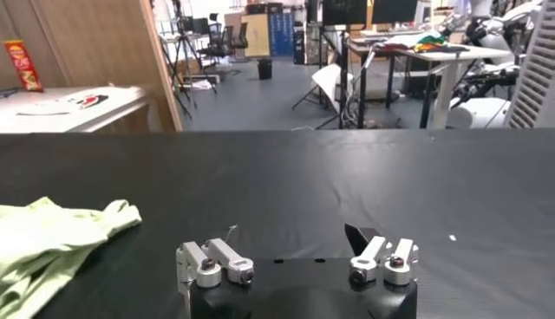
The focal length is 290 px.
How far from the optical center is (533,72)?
1.041m

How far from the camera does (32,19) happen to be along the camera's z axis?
129.8cm

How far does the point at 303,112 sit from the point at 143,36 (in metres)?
2.125

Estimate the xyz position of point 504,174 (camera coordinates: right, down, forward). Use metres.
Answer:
(0.322, 0.014, 0.405)

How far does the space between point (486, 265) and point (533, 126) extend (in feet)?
3.296

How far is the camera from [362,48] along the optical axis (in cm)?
212.4

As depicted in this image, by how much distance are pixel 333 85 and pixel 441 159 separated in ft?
9.397

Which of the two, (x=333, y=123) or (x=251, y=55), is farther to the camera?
(x=251, y=55)

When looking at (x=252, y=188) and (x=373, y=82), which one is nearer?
(x=252, y=188)

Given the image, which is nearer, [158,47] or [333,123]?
[158,47]

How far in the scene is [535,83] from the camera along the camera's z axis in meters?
1.016

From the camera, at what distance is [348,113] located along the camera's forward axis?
2.252 m

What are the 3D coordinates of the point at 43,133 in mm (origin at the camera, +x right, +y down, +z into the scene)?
(-591, -77, 708)

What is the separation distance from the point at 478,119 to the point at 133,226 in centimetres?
269.6

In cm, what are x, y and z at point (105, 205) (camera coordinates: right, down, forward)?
(-25.1, 5.9, 40.9)

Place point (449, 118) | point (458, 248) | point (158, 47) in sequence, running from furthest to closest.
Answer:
point (449, 118) > point (158, 47) > point (458, 248)

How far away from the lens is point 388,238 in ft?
1.031

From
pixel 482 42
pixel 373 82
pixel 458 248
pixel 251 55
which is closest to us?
pixel 458 248

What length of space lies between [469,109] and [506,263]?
252.1 cm

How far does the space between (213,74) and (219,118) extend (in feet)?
8.711

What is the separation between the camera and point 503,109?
2260 millimetres

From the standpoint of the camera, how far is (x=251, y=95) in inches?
162.49

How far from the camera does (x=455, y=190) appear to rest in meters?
0.382
